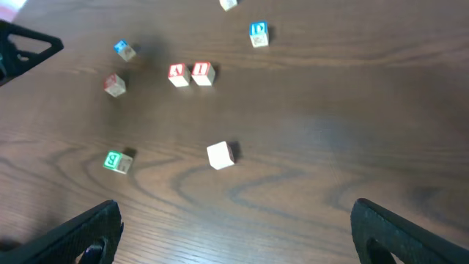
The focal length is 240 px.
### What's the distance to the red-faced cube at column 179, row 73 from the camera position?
Approximately 43.8 centimetres.

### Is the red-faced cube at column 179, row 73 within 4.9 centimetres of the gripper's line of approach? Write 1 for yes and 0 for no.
0

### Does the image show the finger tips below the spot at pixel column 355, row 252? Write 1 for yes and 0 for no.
0.

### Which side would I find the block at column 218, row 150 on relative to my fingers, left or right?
Pretty sure it's left.

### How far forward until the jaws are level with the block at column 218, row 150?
About 23.8 centimetres along the axis.

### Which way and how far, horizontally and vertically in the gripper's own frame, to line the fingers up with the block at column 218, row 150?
It's 2.2 centimetres to the left and 10.3 centimetres down.

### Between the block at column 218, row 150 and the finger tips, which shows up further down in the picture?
In the picture, the finger tips appear further down.

